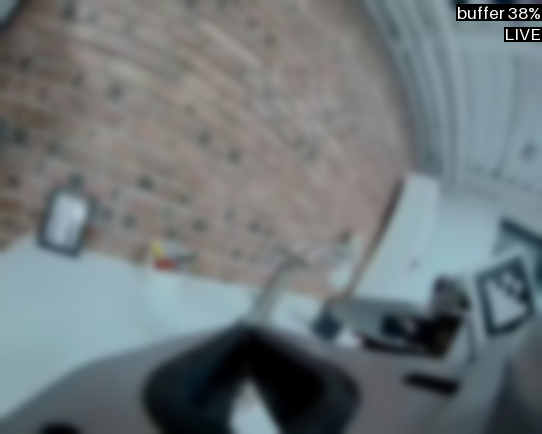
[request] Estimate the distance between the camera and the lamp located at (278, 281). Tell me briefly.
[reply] Estimated at 0.21 meters.
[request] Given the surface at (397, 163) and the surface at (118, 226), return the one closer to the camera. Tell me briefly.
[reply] The surface at (118, 226) sits closer.
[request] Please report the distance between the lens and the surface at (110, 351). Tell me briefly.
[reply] Its depth is about 0.15 meters.
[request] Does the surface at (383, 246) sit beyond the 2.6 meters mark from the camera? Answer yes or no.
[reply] No.
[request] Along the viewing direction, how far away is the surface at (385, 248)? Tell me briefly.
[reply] About 1.26 meters.
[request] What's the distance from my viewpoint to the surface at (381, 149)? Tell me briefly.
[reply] The depth is 1.05 meters.
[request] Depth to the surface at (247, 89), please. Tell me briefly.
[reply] Close to 0.48 meters.
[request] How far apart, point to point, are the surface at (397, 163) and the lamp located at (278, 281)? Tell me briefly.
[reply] Around 1.54 meters.
